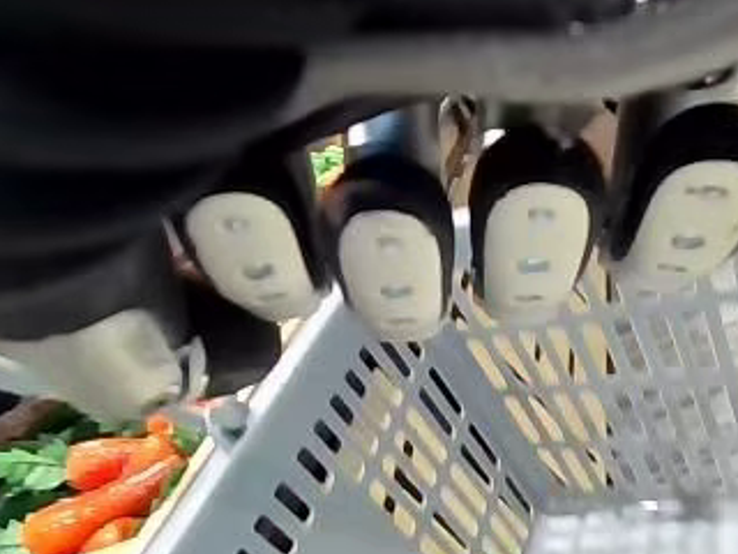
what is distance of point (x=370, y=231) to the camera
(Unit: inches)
3.5 in

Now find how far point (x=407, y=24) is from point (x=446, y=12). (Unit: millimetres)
4 mm

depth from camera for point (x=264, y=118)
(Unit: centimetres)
6.6 cm

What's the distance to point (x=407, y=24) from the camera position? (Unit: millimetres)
63 mm

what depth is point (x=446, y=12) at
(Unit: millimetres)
62 mm

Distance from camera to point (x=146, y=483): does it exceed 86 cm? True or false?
false

